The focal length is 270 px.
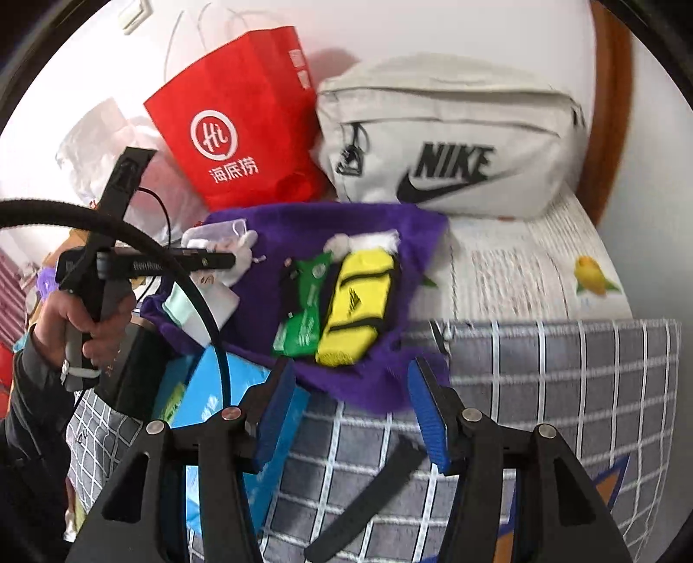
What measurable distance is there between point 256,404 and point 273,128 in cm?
31.9

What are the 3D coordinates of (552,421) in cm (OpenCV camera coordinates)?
(16.1, 10.2, 15.1)

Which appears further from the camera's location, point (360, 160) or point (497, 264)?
point (360, 160)

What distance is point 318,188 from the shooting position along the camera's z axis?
0.36m

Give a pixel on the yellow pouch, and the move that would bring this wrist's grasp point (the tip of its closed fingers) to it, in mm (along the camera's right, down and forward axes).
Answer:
(356, 304), offset (2, -29, 90)

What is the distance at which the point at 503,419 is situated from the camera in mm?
167

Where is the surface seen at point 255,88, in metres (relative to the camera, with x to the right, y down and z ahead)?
(-0.113, -0.240, 0.228)

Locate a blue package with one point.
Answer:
[213, 407]

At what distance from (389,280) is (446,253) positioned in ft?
0.34

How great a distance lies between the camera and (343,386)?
18.5 cm

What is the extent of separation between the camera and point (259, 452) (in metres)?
0.06

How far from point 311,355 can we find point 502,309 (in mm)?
182

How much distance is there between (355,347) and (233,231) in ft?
0.92

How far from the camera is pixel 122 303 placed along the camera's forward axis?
0.17m

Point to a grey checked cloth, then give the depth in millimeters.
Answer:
(541, 390), 165 millimeters

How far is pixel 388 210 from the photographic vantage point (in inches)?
11.35

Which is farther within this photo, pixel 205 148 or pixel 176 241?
pixel 176 241

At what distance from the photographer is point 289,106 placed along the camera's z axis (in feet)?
0.88

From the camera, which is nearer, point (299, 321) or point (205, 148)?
point (299, 321)

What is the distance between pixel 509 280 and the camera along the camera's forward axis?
24.0 centimetres
